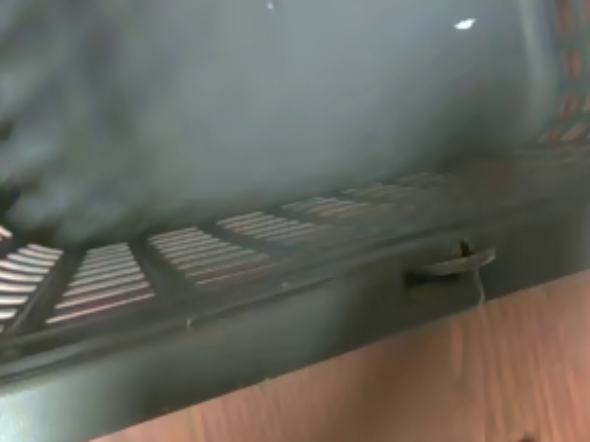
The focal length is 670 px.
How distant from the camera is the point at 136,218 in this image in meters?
0.382

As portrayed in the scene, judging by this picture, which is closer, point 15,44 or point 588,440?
point 15,44

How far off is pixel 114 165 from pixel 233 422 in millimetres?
172

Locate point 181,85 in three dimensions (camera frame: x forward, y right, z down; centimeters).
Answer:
(39.1, -6.3, -7.5)

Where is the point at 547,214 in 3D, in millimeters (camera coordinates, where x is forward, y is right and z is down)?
(167, 65, -2)

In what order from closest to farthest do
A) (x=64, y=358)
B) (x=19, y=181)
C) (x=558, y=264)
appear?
(x=64, y=358), (x=558, y=264), (x=19, y=181)

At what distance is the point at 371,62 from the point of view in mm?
421

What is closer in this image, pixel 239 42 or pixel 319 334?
pixel 319 334

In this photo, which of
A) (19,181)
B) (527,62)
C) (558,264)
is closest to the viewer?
(558,264)

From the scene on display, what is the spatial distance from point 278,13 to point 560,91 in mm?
195

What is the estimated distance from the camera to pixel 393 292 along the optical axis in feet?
0.508

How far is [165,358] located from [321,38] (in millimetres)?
308

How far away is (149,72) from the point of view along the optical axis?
0.387 m

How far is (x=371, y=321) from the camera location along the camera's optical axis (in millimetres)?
154

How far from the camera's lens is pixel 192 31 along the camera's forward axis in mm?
394

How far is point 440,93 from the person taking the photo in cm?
43.2

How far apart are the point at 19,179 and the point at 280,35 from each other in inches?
6.57

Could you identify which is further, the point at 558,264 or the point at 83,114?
the point at 83,114

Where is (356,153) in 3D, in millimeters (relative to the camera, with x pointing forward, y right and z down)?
(416, 39, -41)

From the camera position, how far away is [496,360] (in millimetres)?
466

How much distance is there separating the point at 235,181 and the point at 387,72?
0.119 meters

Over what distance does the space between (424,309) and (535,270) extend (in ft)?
0.100

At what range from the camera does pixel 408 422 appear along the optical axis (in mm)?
446
